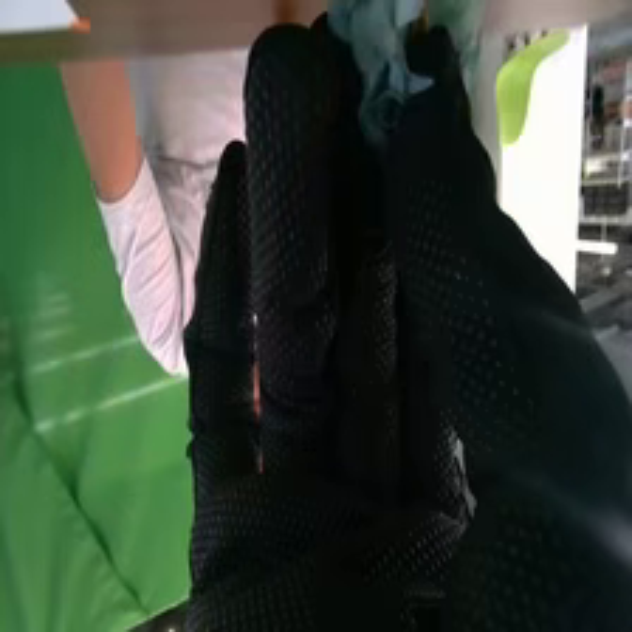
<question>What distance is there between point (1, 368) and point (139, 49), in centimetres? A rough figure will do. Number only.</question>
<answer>97</answer>
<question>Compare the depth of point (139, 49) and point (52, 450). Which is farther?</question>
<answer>point (52, 450)</answer>
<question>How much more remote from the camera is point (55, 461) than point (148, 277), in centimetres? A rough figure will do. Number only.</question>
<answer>45</answer>
